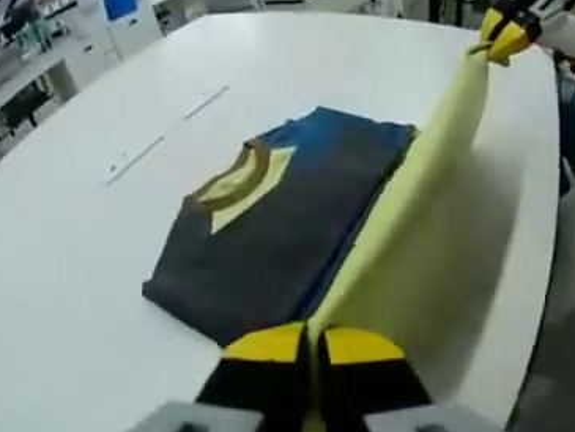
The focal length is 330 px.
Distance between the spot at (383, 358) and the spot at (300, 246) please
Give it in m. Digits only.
0.23
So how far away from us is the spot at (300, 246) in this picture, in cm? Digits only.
32
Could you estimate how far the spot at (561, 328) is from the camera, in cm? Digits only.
20
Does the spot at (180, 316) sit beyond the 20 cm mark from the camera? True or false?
True
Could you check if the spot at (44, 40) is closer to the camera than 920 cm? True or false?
True
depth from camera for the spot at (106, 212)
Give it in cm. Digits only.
44
